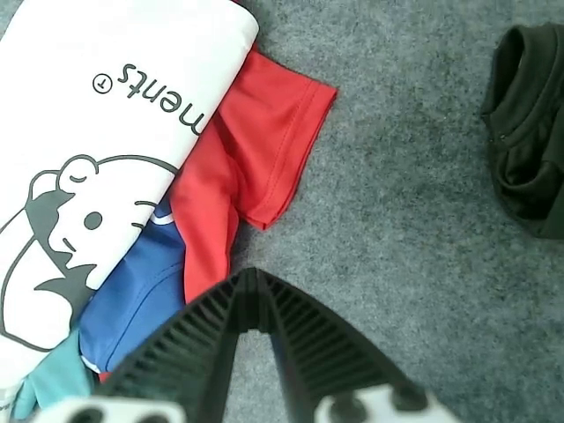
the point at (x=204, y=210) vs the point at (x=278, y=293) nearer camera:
the point at (x=278, y=293)
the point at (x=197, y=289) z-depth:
23 cm
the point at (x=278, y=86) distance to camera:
25 cm
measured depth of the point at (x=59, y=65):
24 cm
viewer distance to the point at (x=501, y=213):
24 cm
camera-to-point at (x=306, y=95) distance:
25 cm
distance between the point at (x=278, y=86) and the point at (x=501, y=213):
16 cm
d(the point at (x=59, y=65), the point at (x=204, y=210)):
12 cm
